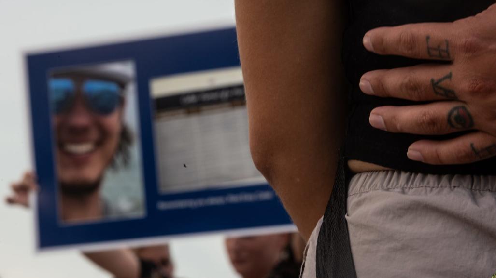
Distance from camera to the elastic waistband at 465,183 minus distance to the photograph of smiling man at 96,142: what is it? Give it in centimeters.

-119 cm.

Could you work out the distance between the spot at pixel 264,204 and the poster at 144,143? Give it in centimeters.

28 cm.

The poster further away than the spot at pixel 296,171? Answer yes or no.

Yes.

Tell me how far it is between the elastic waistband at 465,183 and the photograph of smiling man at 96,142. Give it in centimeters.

134 cm.

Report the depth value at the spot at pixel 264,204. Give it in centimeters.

227 cm.

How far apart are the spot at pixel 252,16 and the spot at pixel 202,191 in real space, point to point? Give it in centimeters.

112 cm.

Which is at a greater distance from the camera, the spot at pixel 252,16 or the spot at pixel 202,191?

The spot at pixel 202,191.

